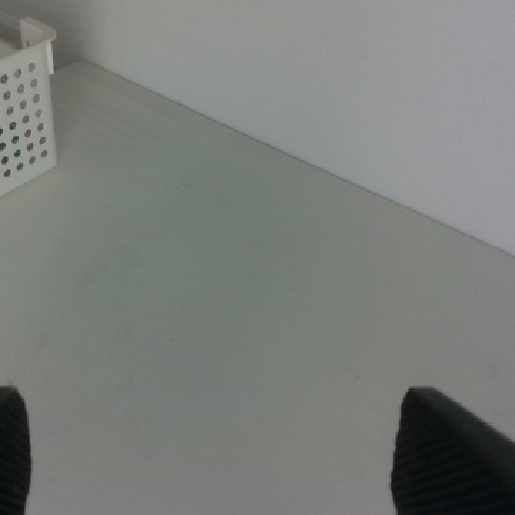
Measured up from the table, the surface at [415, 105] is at 109 mm.
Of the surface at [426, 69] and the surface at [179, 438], the surface at [426, 69] is higher.
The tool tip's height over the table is 307 mm.
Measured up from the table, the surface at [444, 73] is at 146 mm.
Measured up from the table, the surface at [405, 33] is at 169 mm.
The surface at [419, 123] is 93 mm above the table.
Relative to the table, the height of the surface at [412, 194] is 16 mm.
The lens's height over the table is 412 mm.
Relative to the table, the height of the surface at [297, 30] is 142 mm.
